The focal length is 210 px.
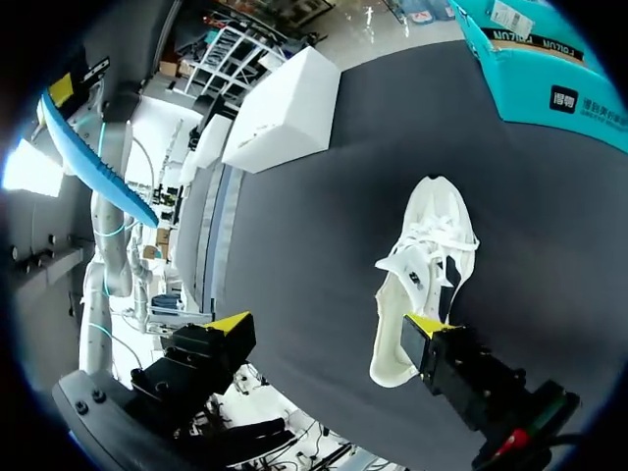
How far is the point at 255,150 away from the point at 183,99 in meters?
4.769

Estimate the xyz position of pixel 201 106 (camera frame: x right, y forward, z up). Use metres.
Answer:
(-2.587, 2.926, 2.752)

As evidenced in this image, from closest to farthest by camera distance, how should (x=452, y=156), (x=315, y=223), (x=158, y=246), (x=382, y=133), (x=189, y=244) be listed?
(x=452, y=156) < (x=382, y=133) < (x=315, y=223) < (x=189, y=244) < (x=158, y=246)

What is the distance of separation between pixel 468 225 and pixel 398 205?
0.435ft

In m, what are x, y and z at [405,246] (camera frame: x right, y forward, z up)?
(0.085, 0.217, -0.006)

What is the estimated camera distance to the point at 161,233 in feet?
10.340

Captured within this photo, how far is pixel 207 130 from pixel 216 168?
0.327 meters

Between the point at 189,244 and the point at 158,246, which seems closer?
the point at 189,244

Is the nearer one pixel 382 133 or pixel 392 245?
pixel 392 245

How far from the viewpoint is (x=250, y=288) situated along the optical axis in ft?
2.034

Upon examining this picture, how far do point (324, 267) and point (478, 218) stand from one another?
0.306 meters

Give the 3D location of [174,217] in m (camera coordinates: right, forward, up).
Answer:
(-2.609, 2.752, 0.409)

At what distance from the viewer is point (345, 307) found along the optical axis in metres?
0.377

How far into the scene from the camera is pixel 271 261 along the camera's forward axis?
0.557 metres

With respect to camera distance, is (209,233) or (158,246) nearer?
(209,233)

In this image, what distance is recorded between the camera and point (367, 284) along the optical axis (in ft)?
1.165

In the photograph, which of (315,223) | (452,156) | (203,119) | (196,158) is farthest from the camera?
(203,119)

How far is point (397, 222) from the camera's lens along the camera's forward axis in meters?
0.333

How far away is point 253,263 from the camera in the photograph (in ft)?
2.037

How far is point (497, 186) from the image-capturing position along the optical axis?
22.5 centimetres

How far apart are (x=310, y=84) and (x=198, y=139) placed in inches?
130.51

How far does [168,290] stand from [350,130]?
4.277 m

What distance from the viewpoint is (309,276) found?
0.452 m
